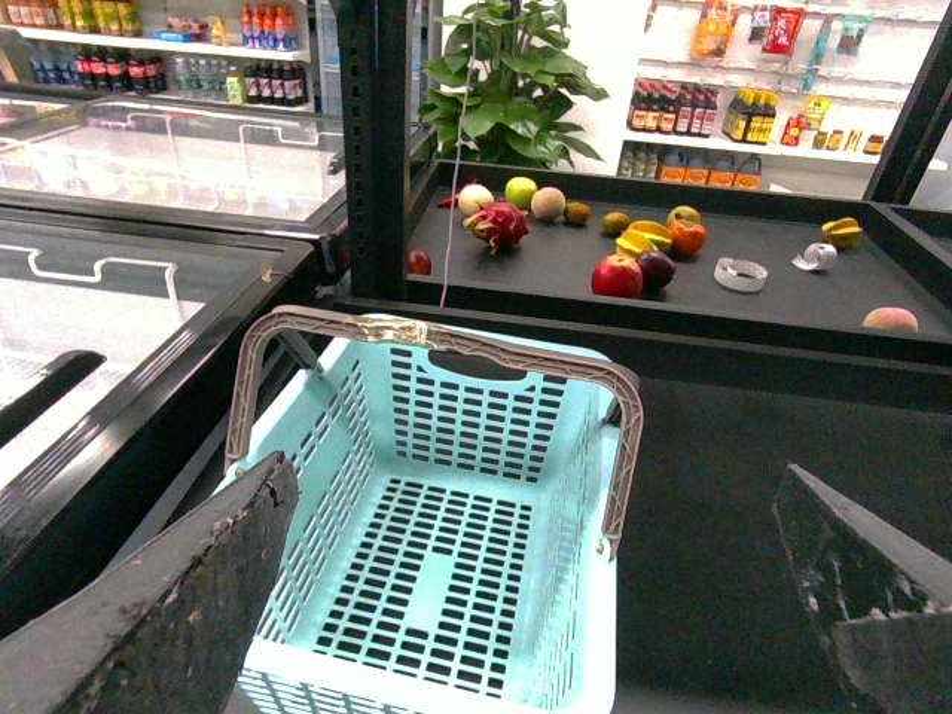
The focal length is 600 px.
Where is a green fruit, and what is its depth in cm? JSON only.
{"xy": [521, 189], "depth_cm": 148.9}
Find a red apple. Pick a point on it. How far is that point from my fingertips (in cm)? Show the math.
Where the fingertips would meet: at (535, 473), depth ≈ 10.2 cm
Red apple: at (616, 275), depth ≈ 111.1 cm
Ahead = object depth - fingertip depth = 111.1 - 10.2 = 100.9 cm
Right of the fingertips ≈ 25.4 cm
Down from the fingertips ≈ -18.5 cm
Total distance = √(ahead² + right² + down²) = √(100.9² + 25.4² + (-18.5)²) = 105.7 cm
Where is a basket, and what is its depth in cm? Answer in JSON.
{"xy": [444, 586], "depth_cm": 59.1}
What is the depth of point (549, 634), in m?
0.469
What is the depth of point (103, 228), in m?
0.926
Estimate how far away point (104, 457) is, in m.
0.497
